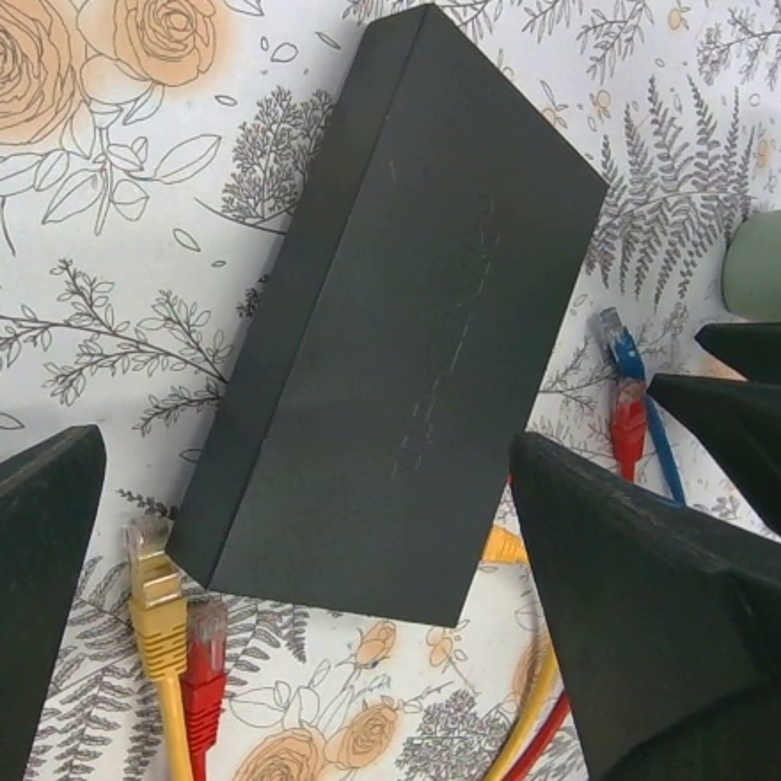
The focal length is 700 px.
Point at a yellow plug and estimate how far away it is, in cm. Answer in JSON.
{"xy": [157, 604], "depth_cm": 18.4}
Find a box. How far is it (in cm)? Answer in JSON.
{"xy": [347, 489], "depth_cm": 18.7}
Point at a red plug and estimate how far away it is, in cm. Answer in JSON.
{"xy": [205, 682], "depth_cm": 20.1}
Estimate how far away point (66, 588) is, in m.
0.130
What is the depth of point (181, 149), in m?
0.174
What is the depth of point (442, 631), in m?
0.276
